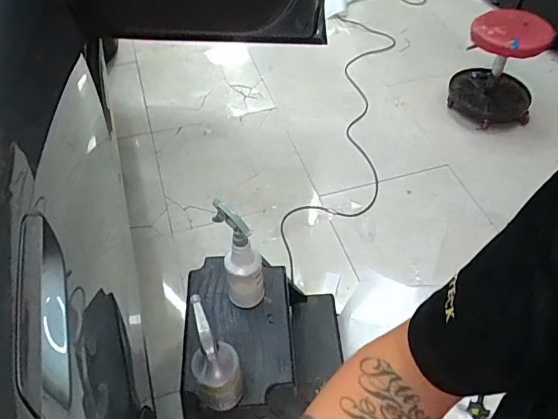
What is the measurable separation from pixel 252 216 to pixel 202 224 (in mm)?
219

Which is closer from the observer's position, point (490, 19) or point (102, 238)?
point (102, 238)

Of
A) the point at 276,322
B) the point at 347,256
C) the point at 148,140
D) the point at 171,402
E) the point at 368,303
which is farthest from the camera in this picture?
the point at 148,140

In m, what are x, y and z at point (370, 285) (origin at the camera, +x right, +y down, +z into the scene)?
(0.332, 0.277, 1.649)

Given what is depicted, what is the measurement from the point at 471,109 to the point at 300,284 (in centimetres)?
133.9

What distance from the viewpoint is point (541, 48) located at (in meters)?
1.99

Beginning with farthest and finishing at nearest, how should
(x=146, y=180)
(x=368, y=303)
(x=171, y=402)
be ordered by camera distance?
1. (x=146, y=180)
2. (x=368, y=303)
3. (x=171, y=402)

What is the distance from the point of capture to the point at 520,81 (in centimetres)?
233.7

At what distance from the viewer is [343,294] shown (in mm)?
1709

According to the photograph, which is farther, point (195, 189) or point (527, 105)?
point (527, 105)

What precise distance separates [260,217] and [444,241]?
781 mm

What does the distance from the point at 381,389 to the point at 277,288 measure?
2.864ft

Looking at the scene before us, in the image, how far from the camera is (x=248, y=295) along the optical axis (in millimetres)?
1102

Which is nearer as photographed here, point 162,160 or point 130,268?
point 130,268

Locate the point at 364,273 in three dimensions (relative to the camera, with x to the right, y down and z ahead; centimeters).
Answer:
(32.4, 24.2, 171.5)

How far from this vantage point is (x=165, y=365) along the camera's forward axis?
4.844ft

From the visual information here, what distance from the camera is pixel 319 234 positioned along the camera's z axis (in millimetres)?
1925

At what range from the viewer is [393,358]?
32.5cm

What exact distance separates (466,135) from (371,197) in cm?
68.0

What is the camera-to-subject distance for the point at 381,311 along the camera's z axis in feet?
5.34

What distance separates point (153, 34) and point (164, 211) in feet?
2.82

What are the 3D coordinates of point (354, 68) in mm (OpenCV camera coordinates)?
(451, -838, 2704)

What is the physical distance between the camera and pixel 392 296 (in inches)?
65.45
